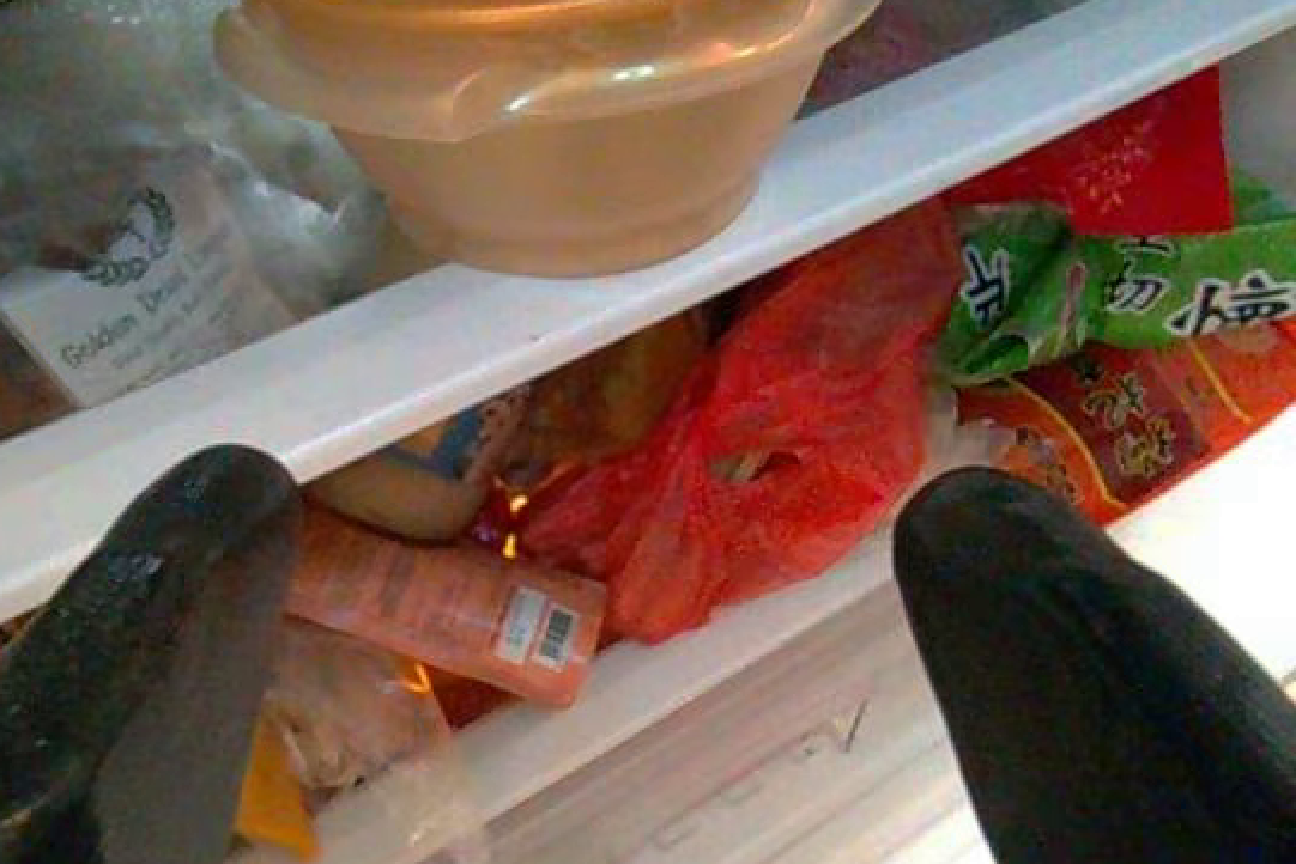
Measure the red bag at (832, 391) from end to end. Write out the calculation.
Actual size ≈ 18.0 cm
Edges: (608, 601), (960, 272)
Size in pixels = √((960 − 608)² + (601 − 272)²) = 482 px
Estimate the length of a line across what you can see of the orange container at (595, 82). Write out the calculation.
Actual size ≈ 11.1 cm
Edges: (238, 82), (808, 82)
Size in pixels = 808 − 238 = 570 px
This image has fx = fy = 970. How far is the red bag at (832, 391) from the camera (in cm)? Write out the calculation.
Depth = focal length × actual size ÷ size in pixels = 970 × 18.0 ÷ 482 = 36.2 cm
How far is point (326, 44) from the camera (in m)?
0.17
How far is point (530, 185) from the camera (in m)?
0.18
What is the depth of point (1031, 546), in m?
0.08
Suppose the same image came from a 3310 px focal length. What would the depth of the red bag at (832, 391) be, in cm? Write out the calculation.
Depth = focal length × actual size ÷ size in pixels = 3310 × 18.0 ÷ 482 = 123.6 cm
